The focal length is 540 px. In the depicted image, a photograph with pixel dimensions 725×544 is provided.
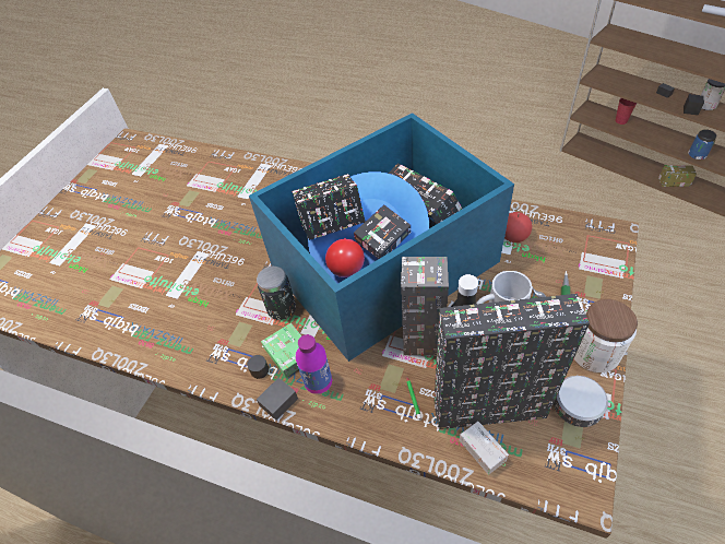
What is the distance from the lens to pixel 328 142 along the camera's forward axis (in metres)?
2.889

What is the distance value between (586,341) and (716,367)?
1308 mm

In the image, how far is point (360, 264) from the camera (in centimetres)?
101.6

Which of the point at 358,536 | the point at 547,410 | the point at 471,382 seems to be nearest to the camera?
the point at 358,536

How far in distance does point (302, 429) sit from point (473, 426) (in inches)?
11.77

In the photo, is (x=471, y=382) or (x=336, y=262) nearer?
(x=471, y=382)

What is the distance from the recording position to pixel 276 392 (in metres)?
0.968

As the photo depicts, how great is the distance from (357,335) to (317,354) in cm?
10.5

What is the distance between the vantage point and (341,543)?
324 millimetres

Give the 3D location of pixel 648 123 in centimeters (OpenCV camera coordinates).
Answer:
(130.8, -67.7, 247.0)

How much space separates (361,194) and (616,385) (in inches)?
23.51

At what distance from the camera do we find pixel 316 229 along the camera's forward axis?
3.274ft

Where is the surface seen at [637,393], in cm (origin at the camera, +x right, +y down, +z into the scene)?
(95.4, 42.3, 184.7)

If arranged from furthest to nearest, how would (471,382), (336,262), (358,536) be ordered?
(336,262), (471,382), (358,536)

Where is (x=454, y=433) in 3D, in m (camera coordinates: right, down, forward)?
(0.160, 0.280, 0.923)

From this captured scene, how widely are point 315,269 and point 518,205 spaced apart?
0.596 meters

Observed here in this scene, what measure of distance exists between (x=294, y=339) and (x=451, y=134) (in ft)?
6.847

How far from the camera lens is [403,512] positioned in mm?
1656

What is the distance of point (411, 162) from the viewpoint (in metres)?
1.237

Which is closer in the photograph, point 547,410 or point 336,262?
point 547,410

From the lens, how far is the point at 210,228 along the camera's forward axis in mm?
1296

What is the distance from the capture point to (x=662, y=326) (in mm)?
2011

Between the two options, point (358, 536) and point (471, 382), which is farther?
point (471, 382)
